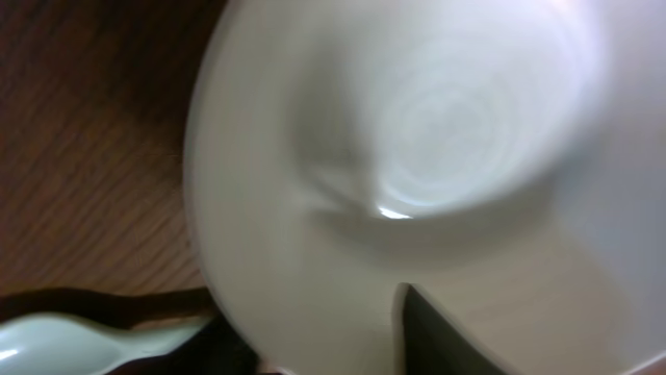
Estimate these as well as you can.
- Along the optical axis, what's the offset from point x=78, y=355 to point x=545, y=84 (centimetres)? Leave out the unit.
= -2.2
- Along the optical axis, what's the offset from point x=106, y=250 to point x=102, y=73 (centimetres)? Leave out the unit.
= -2.4
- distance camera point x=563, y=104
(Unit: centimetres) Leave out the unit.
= 10.0
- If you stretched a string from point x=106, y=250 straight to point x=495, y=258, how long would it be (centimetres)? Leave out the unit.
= 12.8
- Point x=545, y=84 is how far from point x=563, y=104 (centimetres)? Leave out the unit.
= 0.9
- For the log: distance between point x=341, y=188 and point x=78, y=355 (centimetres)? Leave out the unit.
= 11.2
